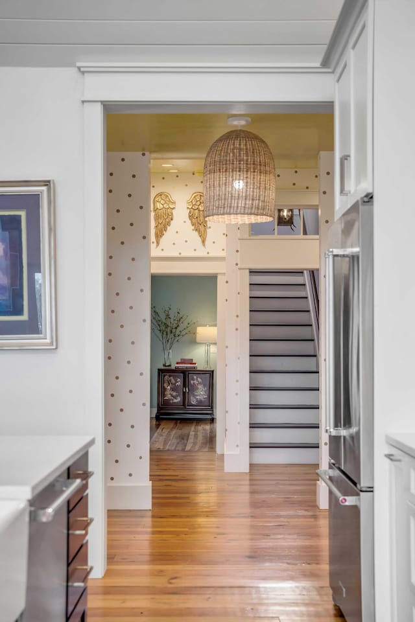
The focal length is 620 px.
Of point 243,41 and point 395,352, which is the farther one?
point 243,41

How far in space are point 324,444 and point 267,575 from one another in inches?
65.9

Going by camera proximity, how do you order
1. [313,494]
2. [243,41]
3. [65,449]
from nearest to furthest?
1. [65,449]
2. [243,41]
3. [313,494]

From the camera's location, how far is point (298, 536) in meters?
3.95

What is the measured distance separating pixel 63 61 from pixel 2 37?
1.11 feet

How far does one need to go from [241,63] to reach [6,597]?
2769 millimetres

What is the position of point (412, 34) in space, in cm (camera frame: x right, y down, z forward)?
(79, -107, 238)

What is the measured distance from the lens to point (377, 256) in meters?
2.39

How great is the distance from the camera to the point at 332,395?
261cm

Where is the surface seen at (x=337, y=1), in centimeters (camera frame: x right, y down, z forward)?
(57, -136, 270)

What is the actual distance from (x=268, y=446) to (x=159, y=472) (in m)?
1.15

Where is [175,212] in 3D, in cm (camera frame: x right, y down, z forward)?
(-34, -104, 648)

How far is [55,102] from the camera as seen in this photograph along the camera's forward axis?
3.30 metres

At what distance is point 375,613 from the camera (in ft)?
7.64

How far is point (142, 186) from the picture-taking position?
479cm

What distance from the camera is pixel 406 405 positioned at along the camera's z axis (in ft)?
7.83

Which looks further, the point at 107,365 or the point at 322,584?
the point at 107,365

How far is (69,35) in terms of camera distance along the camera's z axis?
117 inches

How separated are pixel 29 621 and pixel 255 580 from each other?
1.80 m

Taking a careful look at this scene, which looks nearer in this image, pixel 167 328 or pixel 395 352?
pixel 395 352

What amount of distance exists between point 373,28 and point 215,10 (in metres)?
0.79

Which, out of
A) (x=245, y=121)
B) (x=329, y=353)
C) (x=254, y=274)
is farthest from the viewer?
(x=254, y=274)

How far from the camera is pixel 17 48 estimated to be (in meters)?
3.09
